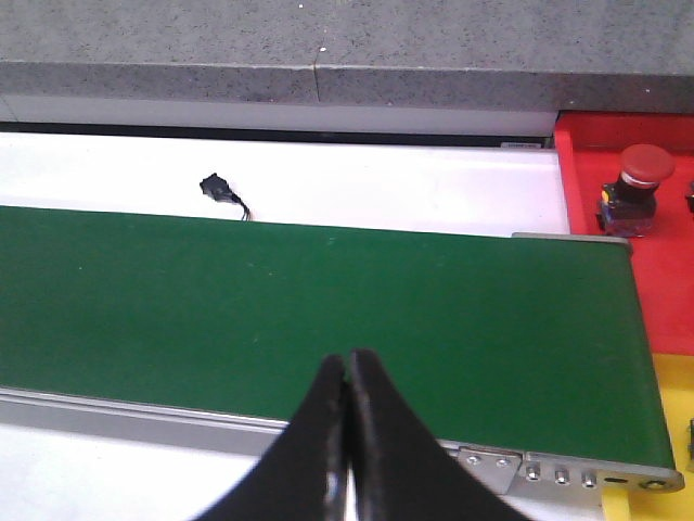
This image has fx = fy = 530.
Prompt: Out of the spot at pixel (451,388) and the spot at pixel (607,97), which is closer in?
Response: The spot at pixel (451,388)

Prompt: Depth of the spot at pixel (252,361) from the viewer (cm)?
Response: Approximately 32.7 cm

Prompt: Give me the range from the camera to the spot at pixel (221,155). Give it in cm.
Response: Approximately 55.3 cm

Prompt: Find the distance between the spot at pixel (461,401) and the camera. Give it in cm.
Response: Approximately 30.0 cm

